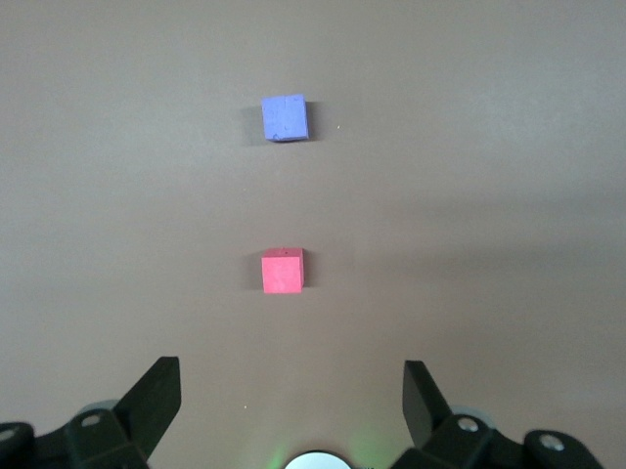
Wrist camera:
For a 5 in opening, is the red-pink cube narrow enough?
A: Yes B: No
A

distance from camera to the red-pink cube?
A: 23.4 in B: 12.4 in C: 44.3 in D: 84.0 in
A

